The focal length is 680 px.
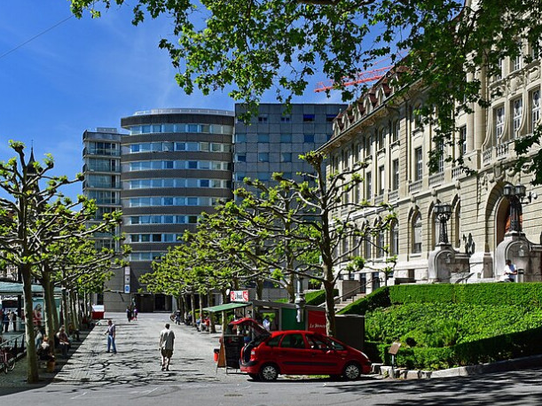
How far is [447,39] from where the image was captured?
1629cm

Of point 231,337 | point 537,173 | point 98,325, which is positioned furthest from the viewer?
point 98,325

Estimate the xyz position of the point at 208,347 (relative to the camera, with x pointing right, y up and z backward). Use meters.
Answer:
(-3.58, -8.25, -38.29)

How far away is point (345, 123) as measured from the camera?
2947 inches

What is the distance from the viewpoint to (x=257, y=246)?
3786 cm

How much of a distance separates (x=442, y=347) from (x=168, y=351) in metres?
9.92

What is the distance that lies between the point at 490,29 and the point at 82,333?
147ft

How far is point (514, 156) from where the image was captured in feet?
133

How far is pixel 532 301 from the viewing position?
25.4 meters

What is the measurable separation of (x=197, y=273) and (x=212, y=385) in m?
28.9

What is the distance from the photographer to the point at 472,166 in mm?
45800

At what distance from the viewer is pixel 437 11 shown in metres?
16.0

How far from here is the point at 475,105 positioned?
46.3 metres

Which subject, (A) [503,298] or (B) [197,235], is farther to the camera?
(B) [197,235]

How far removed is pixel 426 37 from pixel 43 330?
29387 mm

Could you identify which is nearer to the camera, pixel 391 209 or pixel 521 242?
pixel 391 209

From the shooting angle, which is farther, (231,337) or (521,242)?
(521,242)

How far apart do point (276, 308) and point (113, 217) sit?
775 cm

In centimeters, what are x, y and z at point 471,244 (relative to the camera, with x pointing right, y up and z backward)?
(1319, -273, -4541)

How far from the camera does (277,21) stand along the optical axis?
16915 millimetres

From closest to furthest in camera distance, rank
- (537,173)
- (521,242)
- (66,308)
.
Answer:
1. (537,173)
2. (521,242)
3. (66,308)

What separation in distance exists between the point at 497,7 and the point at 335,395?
992 centimetres

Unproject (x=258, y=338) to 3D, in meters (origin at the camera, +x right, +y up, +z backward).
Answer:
(-0.44, -4.81, -24.03)
